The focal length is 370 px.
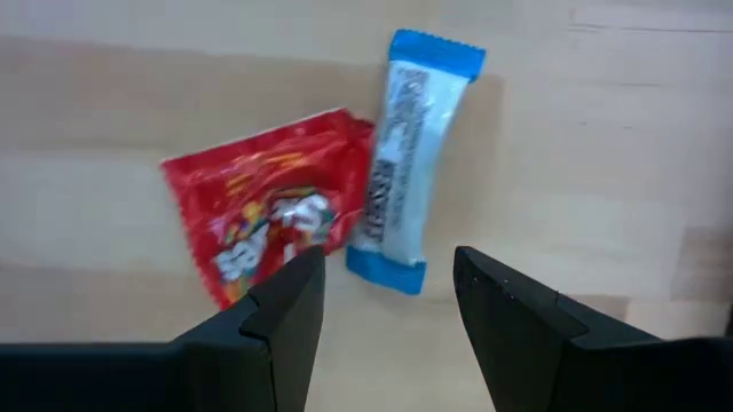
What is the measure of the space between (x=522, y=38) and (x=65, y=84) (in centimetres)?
17.7

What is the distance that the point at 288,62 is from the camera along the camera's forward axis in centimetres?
14.2

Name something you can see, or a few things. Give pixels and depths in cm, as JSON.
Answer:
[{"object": "pale wooden desk", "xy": [596, 136], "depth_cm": 15.1}, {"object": "blue-and-silver wrapped candy bar", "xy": [410, 173], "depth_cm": 13.1}, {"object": "shiny red flat candy wrapper", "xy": [269, 212], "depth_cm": 13.6}]

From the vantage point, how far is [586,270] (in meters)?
0.16

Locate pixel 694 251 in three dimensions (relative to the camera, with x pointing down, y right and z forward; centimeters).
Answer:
(2.1, 14.4, 16.1)

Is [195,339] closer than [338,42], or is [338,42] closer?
[195,339]

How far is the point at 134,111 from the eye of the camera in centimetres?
14.4

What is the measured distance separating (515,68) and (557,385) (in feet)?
0.39

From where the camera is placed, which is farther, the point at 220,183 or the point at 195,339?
the point at 220,183

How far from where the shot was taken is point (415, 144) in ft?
0.43

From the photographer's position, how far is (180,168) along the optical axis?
0.14 meters

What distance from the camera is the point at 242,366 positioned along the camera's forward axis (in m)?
0.05

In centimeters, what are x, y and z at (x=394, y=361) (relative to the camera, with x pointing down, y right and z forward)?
(7.0, 1.3, 16.6)

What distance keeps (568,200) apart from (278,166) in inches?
4.68

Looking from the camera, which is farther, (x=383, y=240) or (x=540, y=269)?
(x=540, y=269)

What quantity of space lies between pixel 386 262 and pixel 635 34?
13.2 centimetres

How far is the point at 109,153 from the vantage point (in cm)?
14.6

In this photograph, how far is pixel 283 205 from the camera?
5.37 inches
